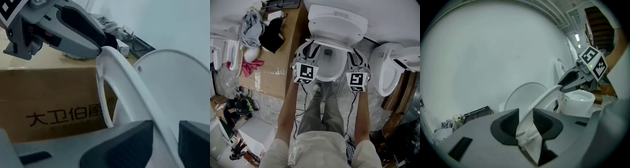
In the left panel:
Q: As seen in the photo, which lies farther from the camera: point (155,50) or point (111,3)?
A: point (111,3)
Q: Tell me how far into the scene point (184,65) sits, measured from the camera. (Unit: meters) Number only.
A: 0.198
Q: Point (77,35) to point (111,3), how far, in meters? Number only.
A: 1.273
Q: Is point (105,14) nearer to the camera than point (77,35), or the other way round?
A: point (77,35)
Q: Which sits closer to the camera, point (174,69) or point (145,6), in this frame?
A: point (174,69)
